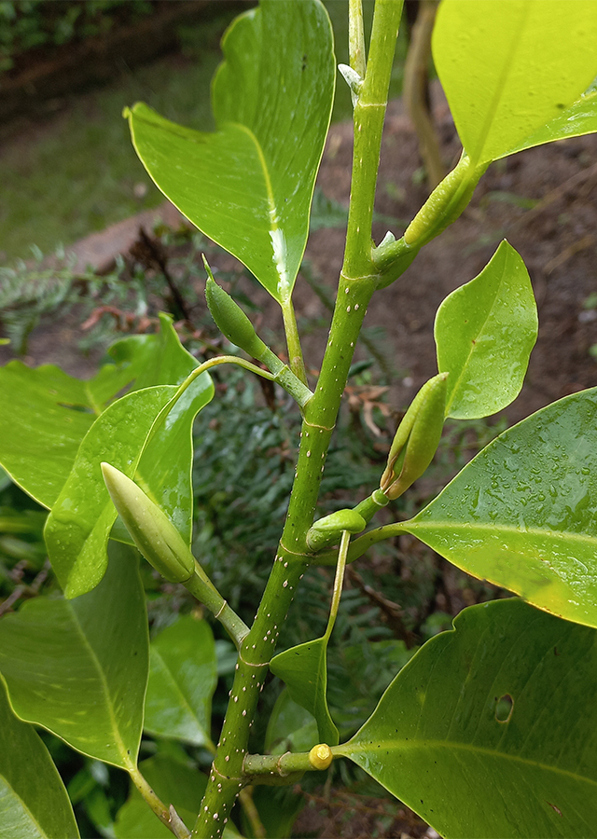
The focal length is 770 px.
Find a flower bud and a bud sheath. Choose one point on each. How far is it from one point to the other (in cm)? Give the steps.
Flower bud: pixel (416, 437), depth: about 19.6 cm
Bud sheath: pixel (149, 528), depth: about 20.2 cm
Offset in the image plane: about 7.3 cm
Depth offset = 20.2 - 19.6 = 0.6 cm
Distance = sqrt(offset in the image plane^2 + depth offset^2) = sqrt(7.3^2 + 0.6^2) = 7.3 cm
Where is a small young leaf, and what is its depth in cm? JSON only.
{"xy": [90, 488], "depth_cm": 22.1}
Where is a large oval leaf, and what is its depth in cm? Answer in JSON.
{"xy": [487, 336], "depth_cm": 24.3}
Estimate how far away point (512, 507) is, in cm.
22.8
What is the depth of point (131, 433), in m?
0.22
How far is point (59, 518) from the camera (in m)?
0.22
